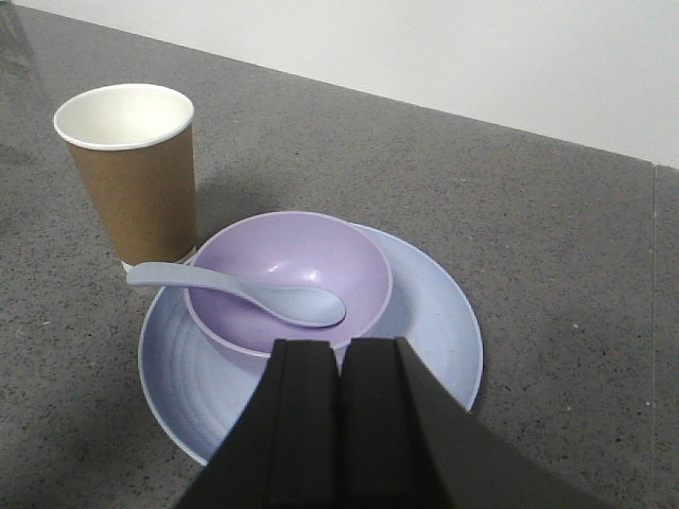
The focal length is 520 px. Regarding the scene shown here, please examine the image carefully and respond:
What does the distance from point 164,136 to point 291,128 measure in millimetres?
292

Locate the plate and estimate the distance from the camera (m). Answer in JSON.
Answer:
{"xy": [435, 339], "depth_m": 0.373}

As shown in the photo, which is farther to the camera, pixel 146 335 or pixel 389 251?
pixel 389 251

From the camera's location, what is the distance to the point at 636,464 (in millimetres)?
323

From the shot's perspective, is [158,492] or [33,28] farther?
[33,28]

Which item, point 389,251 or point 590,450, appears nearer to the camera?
point 590,450

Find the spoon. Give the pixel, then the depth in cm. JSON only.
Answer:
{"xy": [288, 300], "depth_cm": 39.4}

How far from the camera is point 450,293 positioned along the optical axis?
38.9 centimetres

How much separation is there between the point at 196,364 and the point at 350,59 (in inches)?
18.92

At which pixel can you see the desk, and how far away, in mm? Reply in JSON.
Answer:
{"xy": [552, 234], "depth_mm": 492}

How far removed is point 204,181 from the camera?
20.78 inches

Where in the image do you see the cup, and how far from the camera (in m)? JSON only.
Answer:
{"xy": [133, 175], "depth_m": 0.347}

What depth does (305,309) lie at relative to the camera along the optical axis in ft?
1.290

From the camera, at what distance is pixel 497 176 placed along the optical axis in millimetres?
565

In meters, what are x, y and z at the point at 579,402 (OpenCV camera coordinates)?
(0.161, 0.110, 0.355)

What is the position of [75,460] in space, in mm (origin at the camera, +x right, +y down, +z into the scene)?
(-151, 129, 306)

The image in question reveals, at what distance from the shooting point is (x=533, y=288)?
43.4 cm

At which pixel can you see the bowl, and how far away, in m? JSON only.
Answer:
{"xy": [309, 256], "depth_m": 0.407}

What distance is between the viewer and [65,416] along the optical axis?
1.071ft

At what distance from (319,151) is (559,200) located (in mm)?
257

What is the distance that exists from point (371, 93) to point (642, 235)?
14.62 inches

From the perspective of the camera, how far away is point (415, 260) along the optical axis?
415mm
